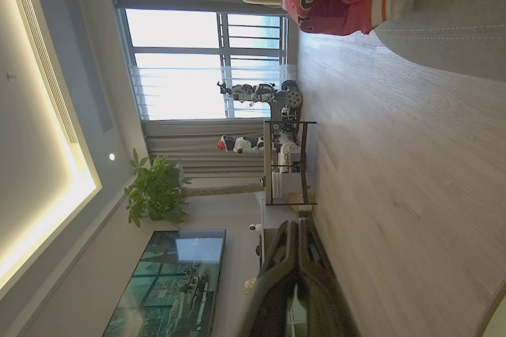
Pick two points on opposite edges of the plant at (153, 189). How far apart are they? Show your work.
Real size ≈ 76.6 cm
Opposite edges: (127, 187), (184, 192)
Size in the image = √((184 − 127)² + (192 − 187)²) = 57 px
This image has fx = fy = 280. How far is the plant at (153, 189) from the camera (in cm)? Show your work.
Depth = focal length × real size ÷ size in the image = 280 × 76.6 ÷ 57 = 376.3 cm
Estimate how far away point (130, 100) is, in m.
3.795
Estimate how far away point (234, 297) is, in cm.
251.5
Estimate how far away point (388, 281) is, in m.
1.136
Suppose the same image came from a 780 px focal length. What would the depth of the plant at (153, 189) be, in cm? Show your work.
Depth = focal length × real size ÷ size in the image = 780 × 76.6 ÷ 57 = 1048.2 cm
